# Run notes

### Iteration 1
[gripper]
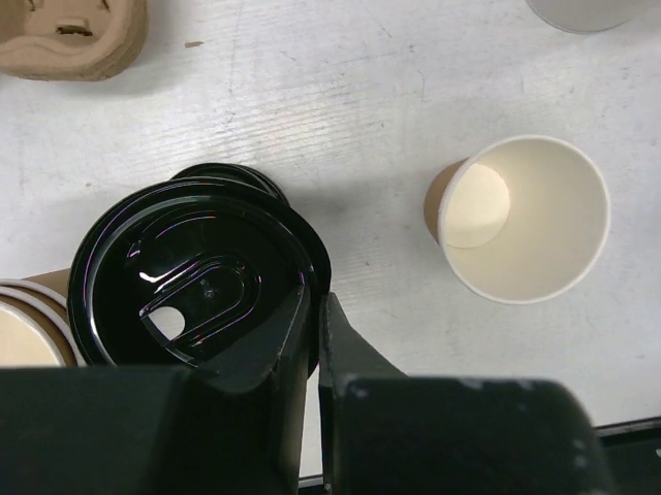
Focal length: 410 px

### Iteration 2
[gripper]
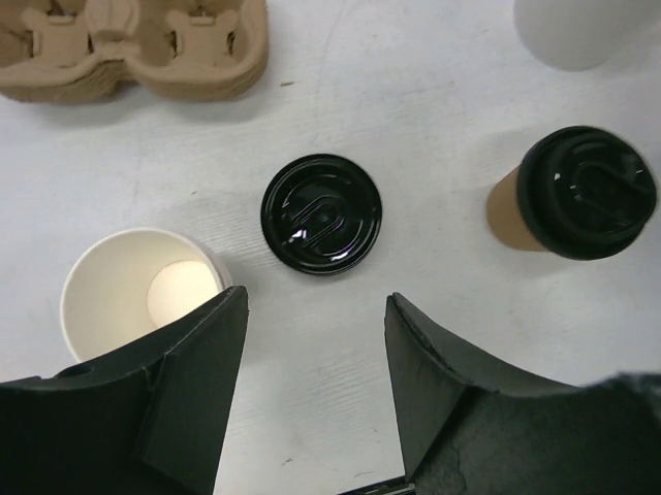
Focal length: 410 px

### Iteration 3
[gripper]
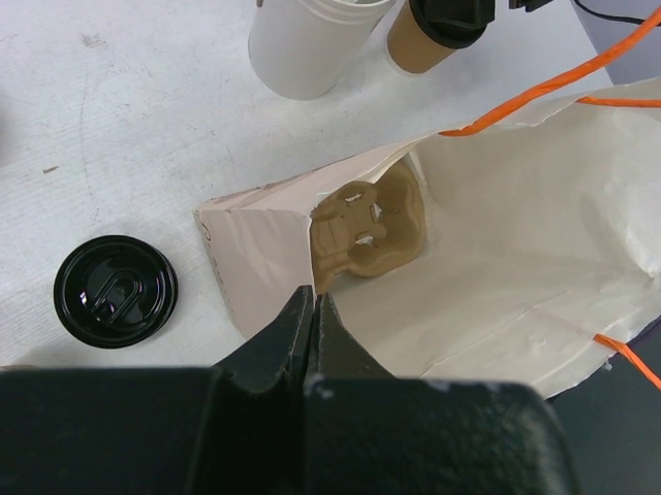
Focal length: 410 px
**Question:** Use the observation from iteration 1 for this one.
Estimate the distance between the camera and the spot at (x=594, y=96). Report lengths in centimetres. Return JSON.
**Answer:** {"result_cm": 27.8}


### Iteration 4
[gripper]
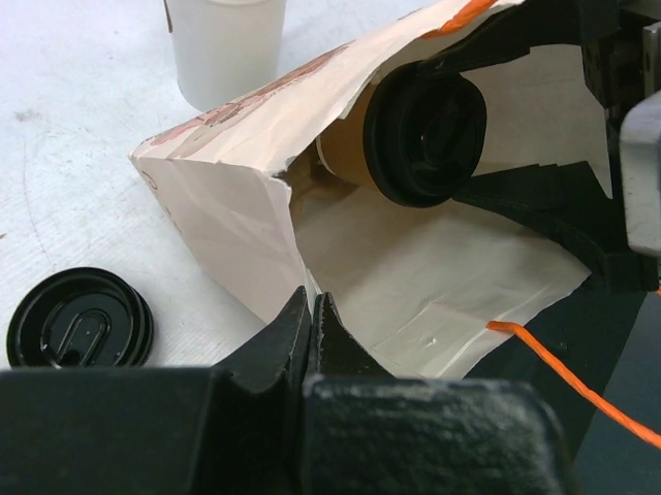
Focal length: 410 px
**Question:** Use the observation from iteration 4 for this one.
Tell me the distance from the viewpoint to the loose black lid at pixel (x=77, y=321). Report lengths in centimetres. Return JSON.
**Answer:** {"result_cm": 29.3}

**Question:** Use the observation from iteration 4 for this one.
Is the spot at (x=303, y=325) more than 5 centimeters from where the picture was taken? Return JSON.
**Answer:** {"result": true}

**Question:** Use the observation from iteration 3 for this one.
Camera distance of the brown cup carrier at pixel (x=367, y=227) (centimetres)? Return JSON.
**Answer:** {"result_cm": 40.0}

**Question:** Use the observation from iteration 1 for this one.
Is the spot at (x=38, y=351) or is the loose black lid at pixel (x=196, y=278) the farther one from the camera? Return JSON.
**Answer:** {"result": "spot at (x=38, y=351)"}

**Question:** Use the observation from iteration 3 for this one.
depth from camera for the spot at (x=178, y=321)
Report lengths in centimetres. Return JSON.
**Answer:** {"result_cm": 37.6}

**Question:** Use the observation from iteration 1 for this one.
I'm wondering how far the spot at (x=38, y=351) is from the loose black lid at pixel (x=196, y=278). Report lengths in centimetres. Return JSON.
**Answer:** {"result_cm": 11.1}

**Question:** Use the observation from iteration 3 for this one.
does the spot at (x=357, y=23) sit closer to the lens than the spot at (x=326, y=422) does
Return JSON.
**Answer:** {"result": false}

